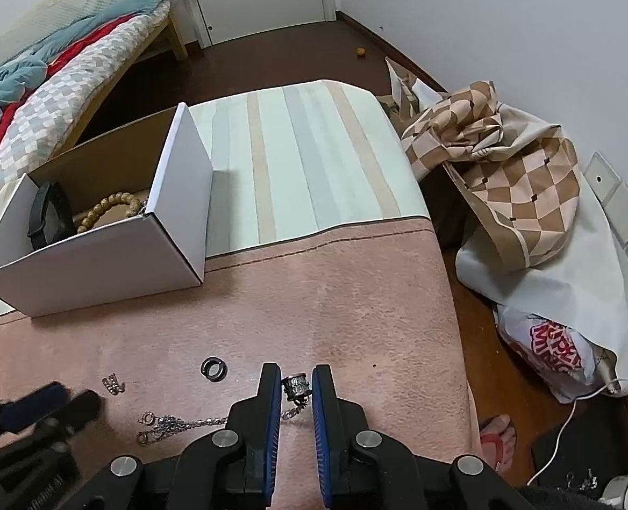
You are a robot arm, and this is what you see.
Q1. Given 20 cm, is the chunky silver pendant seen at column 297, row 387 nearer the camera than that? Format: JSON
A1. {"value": true}

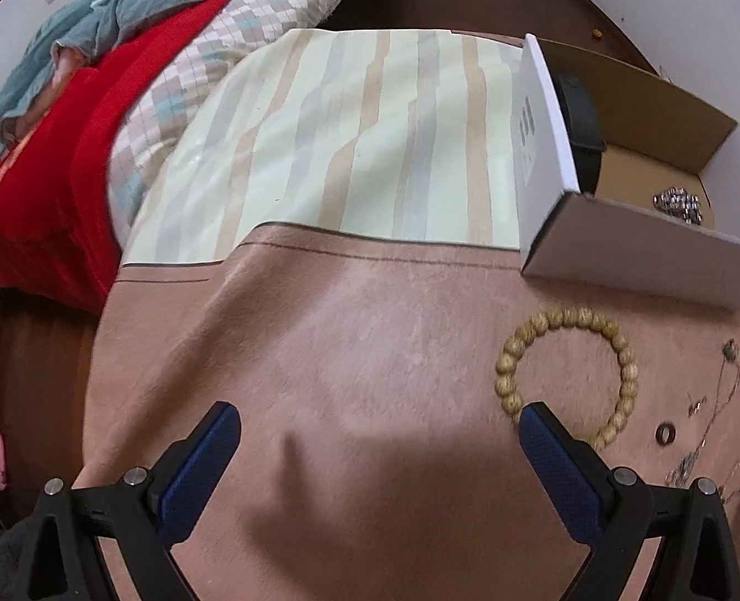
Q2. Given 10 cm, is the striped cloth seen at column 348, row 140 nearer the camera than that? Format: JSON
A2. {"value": false}

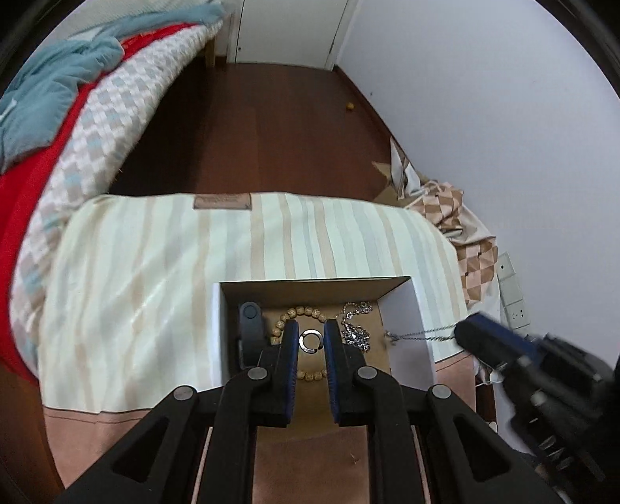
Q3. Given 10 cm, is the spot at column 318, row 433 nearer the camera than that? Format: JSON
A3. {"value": false}

